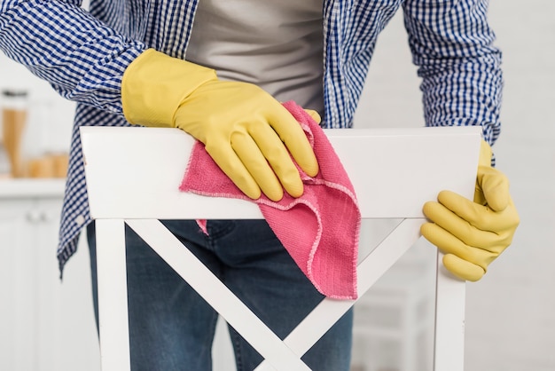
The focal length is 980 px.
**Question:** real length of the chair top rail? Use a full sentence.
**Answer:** The longest measurement of the chair top rail is around 41.8 cm.

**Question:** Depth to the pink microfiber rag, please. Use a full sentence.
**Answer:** The pink microfiber rag appears at a camera distance of 107.2 cm.

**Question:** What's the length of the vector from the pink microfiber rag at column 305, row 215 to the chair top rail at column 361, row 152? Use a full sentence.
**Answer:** The distance from the pink microfiber rag at column 305, row 215 to the chair top rail at column 361, row 152 is 9.3 cm.

